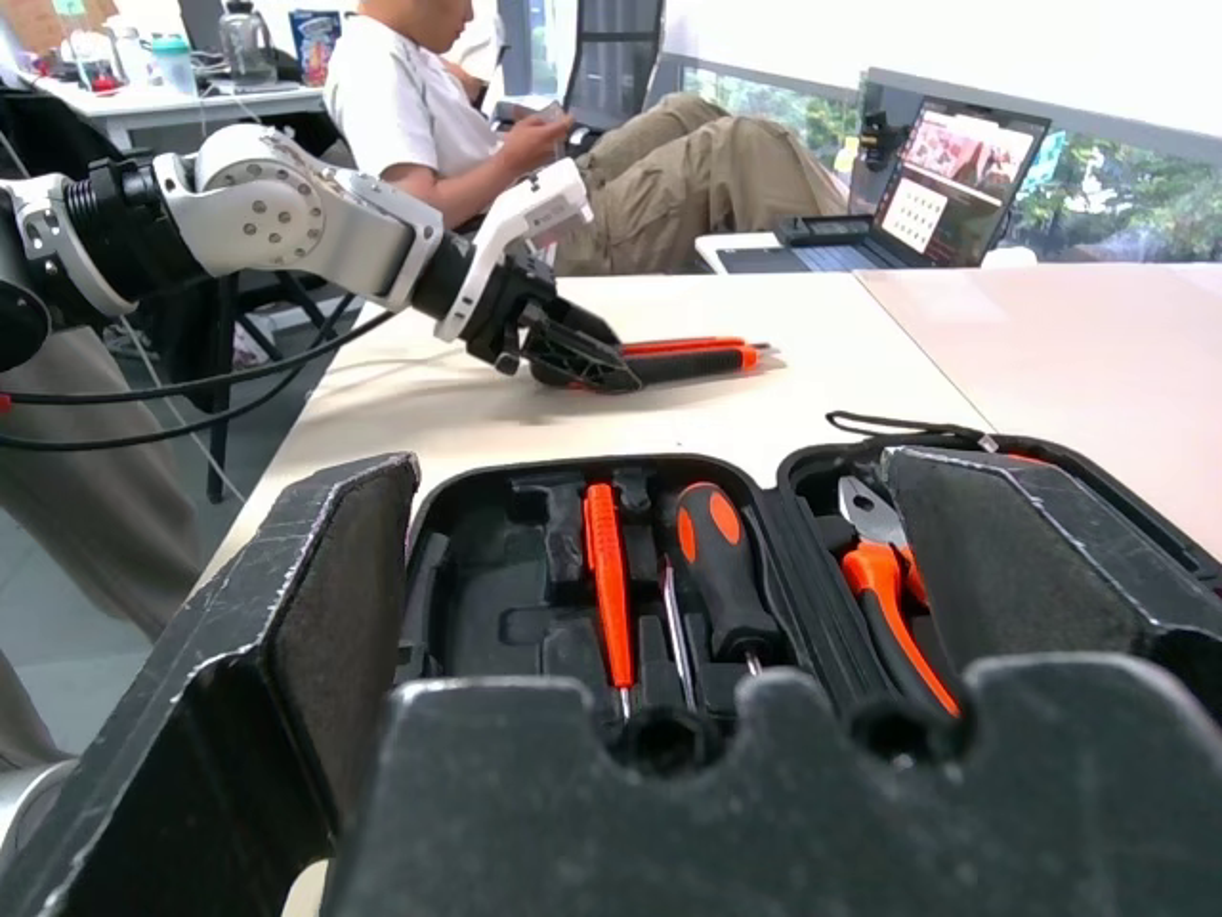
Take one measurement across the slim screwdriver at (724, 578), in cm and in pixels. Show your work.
Actual span ≈ 2.3 cm
Opposite edges: (697, 588), (755, 569)
Span in the image = √((755 - 697)² + (588 - 569)²) = 61 px
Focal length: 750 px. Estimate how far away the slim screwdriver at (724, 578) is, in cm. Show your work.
Distance from the camera = focal length · actual span / span in the image = 750 · 2.3 / 61 = 28.3 cm
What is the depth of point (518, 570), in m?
0.315
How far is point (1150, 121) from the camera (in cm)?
87.1
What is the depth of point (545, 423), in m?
0.434
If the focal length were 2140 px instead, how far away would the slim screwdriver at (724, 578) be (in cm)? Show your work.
Distance from the camera = focal length · actual span / span in the image = 2140 · 2.3 / 61 = 80.7 cm
